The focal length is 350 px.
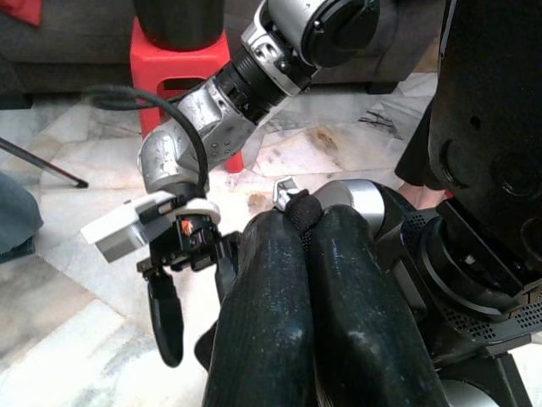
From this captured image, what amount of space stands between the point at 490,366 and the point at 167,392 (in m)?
0.782

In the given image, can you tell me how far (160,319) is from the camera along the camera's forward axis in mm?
278

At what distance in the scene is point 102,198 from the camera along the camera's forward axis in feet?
3.632

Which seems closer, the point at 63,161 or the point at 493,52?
the point at 493,52

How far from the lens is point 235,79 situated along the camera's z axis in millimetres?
276

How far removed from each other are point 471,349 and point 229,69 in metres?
0.275

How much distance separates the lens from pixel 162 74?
932 mm

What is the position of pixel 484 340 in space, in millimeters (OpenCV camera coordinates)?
(140, 94, 225)

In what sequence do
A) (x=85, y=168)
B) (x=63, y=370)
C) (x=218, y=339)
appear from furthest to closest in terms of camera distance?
1. (x=85, y=168)
2. (x=63, y=370)
3. (x=218, y=339)

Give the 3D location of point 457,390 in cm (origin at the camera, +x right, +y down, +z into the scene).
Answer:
(13.7, 14.2, 25.3)

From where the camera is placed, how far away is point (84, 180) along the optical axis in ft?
3.757

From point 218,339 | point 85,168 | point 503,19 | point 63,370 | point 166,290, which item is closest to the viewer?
point 218,339

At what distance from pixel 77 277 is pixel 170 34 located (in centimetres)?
70.9

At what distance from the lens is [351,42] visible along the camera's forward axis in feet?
0.829

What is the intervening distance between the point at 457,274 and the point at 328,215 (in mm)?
173

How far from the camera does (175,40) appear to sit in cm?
88.9

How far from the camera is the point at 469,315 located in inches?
9.00

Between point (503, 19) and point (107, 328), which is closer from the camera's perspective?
point (503, 19)

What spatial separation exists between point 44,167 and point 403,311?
116.2 cm

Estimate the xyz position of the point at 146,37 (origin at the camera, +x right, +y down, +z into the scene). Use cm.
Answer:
(-34.1, -43.1, 91.5)

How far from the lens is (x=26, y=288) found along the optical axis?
93.2cm

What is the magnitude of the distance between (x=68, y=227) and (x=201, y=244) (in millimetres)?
956
